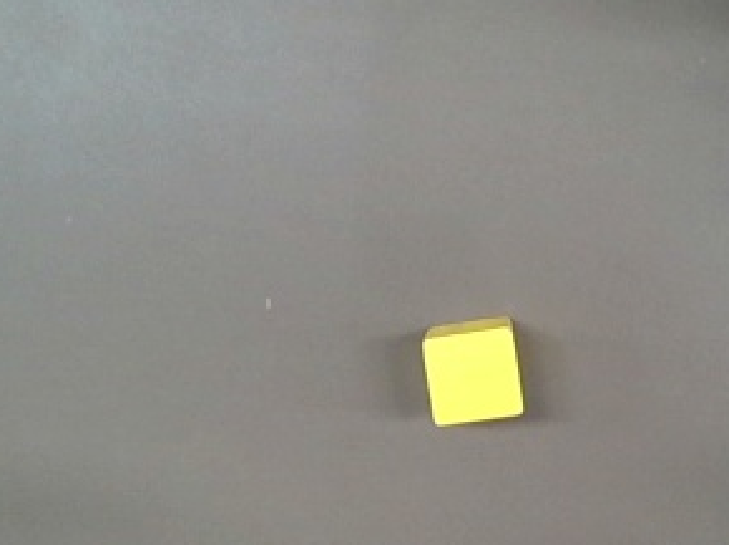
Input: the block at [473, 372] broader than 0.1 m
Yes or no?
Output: no
